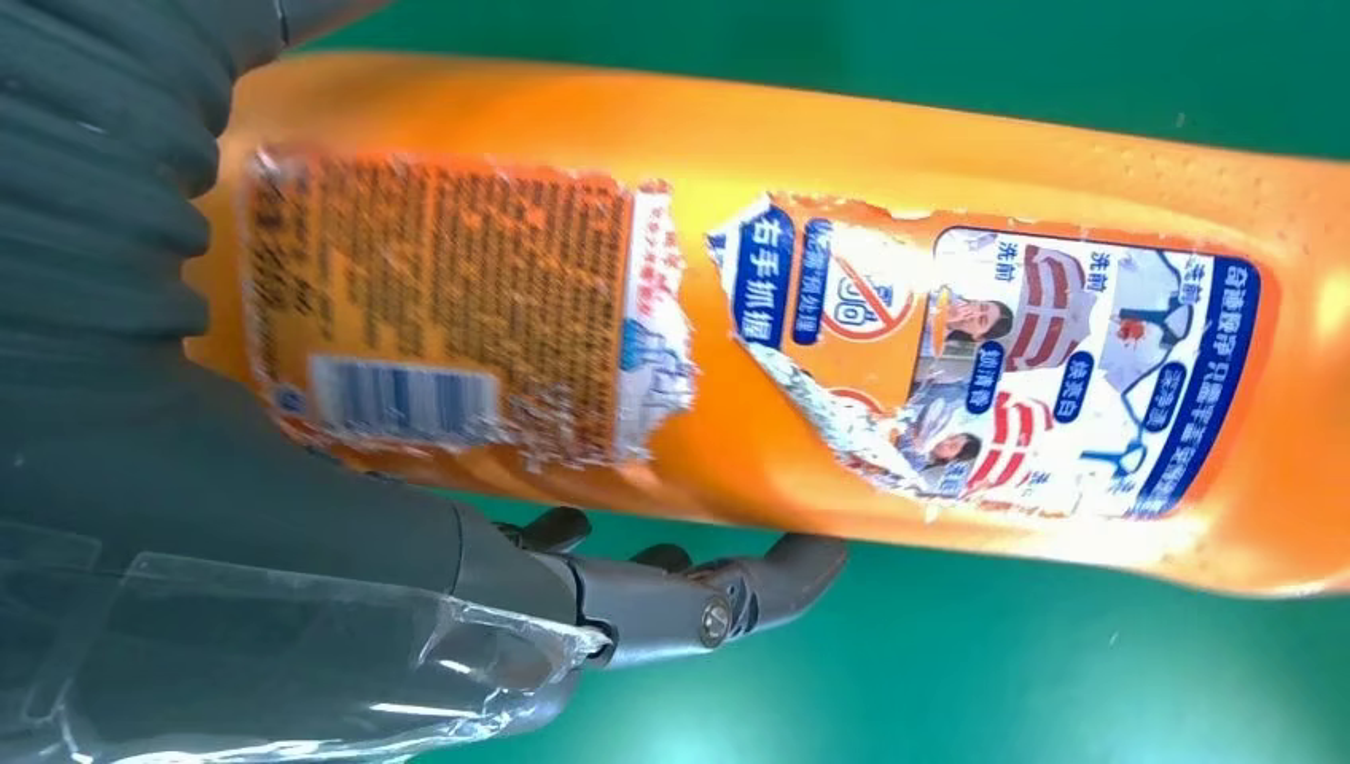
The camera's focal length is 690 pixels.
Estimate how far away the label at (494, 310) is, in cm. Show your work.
True size: about 7.6 cm
Edges: (246, 295), (686, 323)
Apparent size = sqrt((686 - 246)^2 + (323 - 295)^2) = 441 px
Depth = focal length * true size / apparent size = 690 * 7.6 / 441 = 11.9 cm
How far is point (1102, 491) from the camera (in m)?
0.125
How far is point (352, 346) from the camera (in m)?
0.119
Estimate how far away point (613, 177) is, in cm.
11.3
